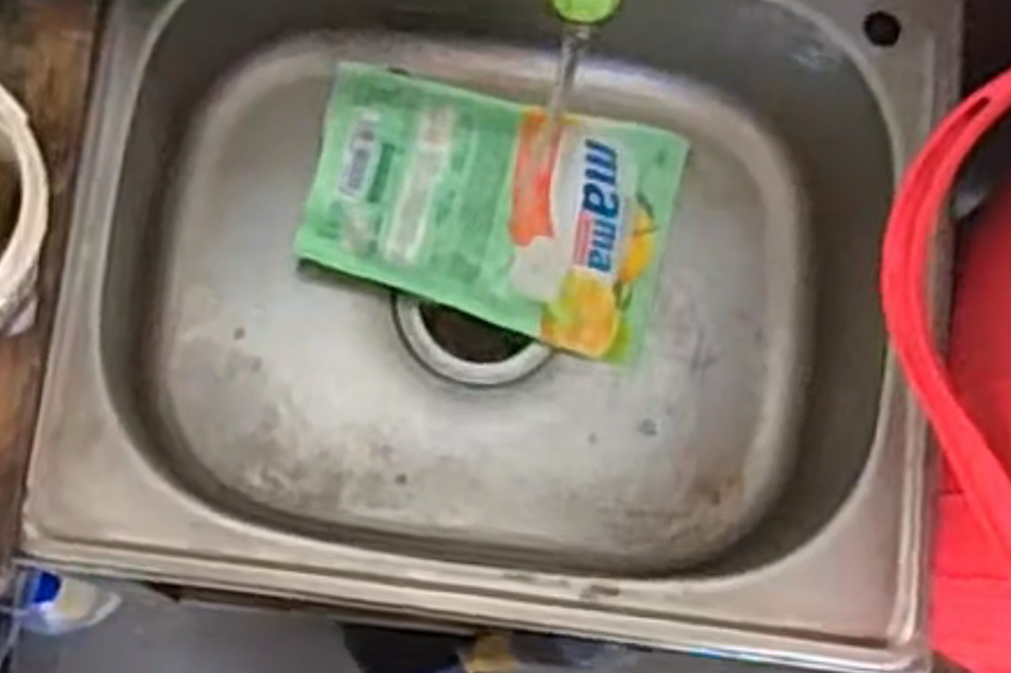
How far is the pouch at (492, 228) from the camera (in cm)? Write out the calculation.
Opposite edges: (315, 166), (661, 253)
Actual size: about 22.4 cm
Apparent size = sqrt((661 - 315)^2 + (253 - 166)^2) = 357 px
Focal length: about 1400 px
Depth = focal length * actual size / apparent size = 1400 * 22.4 / 357 = 87.8 cm
